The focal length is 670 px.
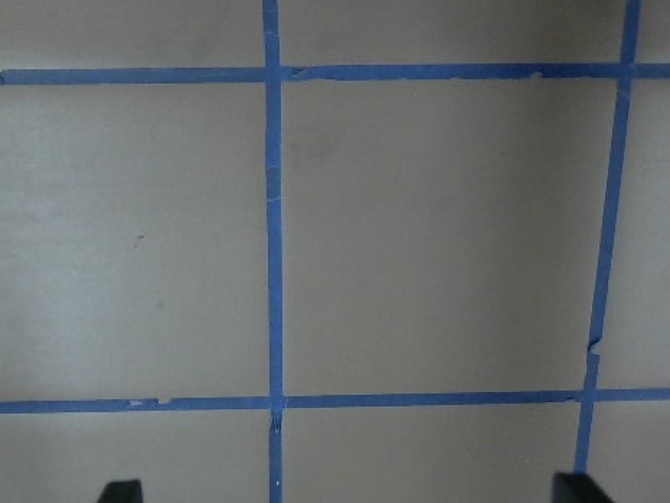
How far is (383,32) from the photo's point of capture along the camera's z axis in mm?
444

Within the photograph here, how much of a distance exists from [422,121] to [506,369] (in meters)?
0.20

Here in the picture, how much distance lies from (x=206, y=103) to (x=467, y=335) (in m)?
0.25

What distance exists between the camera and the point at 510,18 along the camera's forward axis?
448mm

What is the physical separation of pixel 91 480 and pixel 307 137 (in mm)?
312

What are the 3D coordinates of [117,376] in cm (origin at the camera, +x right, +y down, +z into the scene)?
(-16.2, 9.3, 49.0)

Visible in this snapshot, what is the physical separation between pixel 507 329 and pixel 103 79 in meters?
0.34

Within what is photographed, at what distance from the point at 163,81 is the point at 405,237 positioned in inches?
7.79

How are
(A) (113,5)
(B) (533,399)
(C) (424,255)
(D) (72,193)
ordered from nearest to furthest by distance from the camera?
(A) (113,5)
(D) (72,193)
(C) (424,255)
(B) (533,399)

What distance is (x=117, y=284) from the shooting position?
47.2 cm

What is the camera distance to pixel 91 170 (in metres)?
0.45

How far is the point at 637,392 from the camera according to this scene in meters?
0.53

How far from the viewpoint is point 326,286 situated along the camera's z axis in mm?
485

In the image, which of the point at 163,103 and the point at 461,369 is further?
the point at 461,369

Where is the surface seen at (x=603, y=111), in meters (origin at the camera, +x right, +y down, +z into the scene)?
(0.183, -0.096, 0.470)

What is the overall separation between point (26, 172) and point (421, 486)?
0.38 metres

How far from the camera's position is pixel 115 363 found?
48.7 centimetres

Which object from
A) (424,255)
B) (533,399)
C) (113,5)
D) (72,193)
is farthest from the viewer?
(533,399)

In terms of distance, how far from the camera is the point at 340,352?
0.50 meters

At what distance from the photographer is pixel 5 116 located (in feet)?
1.43

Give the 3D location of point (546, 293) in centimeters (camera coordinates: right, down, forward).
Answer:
(15.4, 3.1, 50.1)

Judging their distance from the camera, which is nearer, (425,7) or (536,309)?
(425,7)

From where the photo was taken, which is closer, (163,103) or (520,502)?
(163,103)
